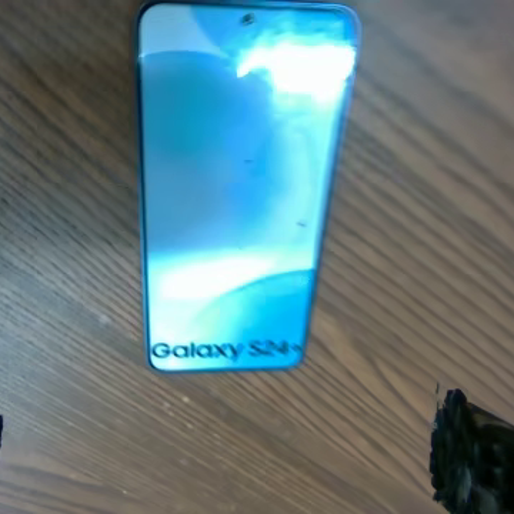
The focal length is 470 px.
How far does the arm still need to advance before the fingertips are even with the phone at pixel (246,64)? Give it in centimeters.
10.2 cm
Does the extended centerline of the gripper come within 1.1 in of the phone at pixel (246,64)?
no
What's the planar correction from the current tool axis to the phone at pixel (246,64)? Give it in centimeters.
right 0.9 cm; up 6.2 cm
